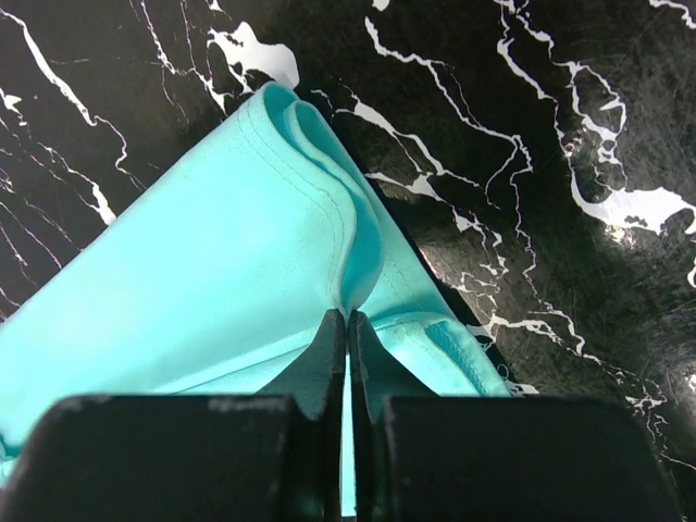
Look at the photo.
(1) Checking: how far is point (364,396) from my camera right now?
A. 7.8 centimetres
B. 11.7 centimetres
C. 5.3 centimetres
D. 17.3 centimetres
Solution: A.
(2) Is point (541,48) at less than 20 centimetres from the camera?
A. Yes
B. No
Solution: A.
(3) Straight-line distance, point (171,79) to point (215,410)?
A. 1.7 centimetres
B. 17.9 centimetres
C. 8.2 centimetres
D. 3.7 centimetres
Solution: B.
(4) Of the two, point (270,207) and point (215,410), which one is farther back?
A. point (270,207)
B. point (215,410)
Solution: A.
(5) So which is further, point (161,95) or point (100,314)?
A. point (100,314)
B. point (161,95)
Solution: A.
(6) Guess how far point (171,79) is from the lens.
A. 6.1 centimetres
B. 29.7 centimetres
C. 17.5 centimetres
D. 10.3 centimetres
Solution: C.
